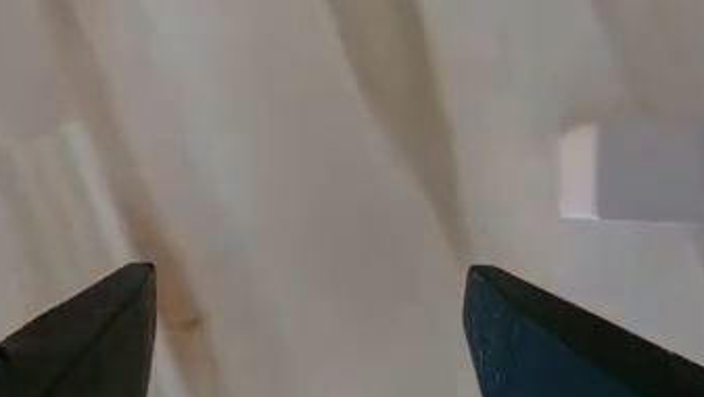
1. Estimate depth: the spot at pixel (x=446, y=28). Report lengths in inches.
9.3
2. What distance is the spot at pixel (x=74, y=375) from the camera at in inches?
2.6
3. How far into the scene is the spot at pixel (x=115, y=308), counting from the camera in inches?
3.3
